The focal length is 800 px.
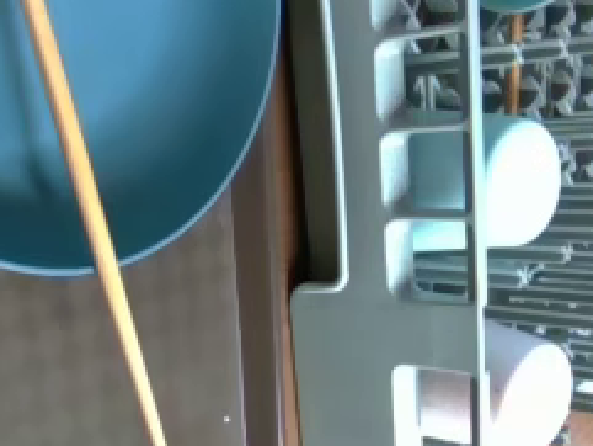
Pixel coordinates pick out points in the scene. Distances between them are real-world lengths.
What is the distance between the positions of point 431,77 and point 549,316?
24.0cm

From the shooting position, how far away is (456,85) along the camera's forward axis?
1.188 feet

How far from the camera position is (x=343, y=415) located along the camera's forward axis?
41.6 centimetres

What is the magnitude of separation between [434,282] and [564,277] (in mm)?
262

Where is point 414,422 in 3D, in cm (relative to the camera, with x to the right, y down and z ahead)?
(5.6, 9.8, 40.2)

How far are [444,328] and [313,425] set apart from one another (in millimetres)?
96

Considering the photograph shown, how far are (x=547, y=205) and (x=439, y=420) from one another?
11.1 centimetres

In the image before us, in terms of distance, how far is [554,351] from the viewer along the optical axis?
16.42 inches

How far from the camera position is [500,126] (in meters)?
0.380

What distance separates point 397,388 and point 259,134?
139 mm

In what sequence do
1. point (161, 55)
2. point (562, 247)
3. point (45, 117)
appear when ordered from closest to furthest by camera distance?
point (45, 117) → point (161, 55) → point (562, 247)

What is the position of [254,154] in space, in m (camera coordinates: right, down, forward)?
(-0.021, -0.032, 0.385)

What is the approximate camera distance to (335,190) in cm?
39.6

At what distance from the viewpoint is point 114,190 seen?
28.9 cm

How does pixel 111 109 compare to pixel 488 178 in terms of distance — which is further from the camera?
pixel 488 178

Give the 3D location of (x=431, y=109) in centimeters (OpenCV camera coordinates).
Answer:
(5.6, -4.8, 37.1)

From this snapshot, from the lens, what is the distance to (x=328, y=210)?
405 mm

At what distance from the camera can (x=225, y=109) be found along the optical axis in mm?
313

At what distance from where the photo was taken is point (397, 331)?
390 mm

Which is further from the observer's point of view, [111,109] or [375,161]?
[375,161]

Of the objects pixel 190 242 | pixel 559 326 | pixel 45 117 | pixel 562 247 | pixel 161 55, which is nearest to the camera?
pixel 45 117

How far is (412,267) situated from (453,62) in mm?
94
